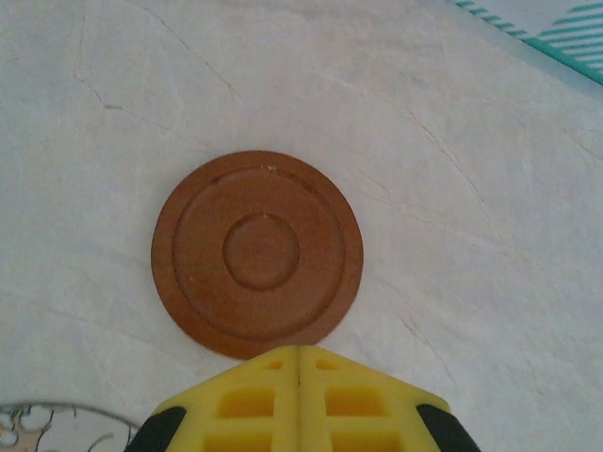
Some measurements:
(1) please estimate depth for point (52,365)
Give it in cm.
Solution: 16.9
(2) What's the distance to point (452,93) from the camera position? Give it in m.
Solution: 0.248
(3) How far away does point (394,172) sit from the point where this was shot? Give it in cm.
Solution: 22.8
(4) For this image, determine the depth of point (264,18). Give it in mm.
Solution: 223
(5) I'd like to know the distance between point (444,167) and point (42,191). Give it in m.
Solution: 0.228
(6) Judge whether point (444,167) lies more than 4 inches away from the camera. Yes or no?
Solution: Yes.
